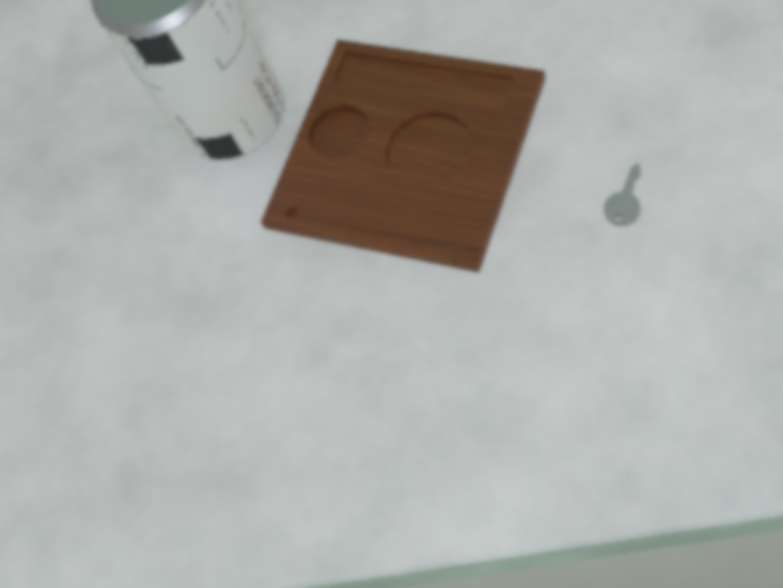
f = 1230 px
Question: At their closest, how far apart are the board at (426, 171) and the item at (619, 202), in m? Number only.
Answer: 0.054

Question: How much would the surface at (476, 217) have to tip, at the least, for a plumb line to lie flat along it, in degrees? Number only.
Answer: 90

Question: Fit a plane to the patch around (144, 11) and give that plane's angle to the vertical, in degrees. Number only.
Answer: 90

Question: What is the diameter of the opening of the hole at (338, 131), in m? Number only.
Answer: 0.035

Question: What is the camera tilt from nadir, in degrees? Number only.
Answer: 30

